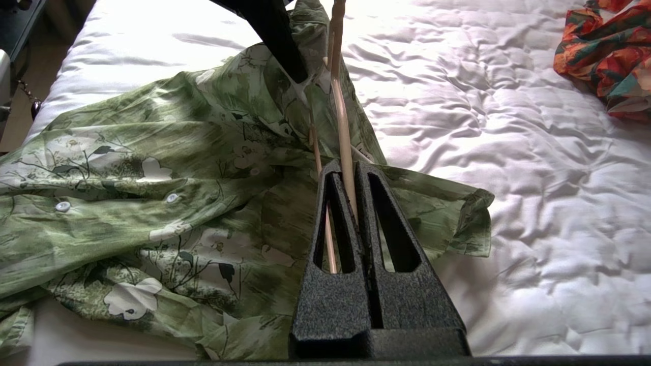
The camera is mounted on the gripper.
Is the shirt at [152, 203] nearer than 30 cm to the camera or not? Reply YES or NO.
NO
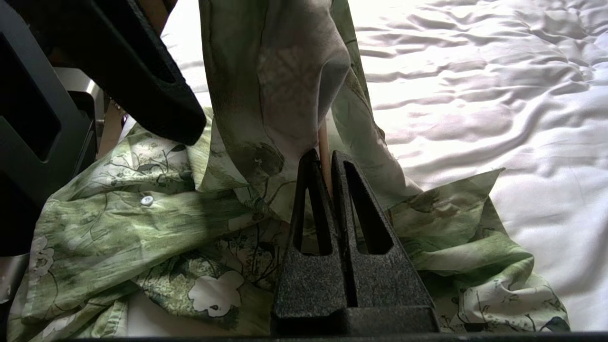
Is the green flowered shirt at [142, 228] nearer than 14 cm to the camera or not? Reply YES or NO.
NO
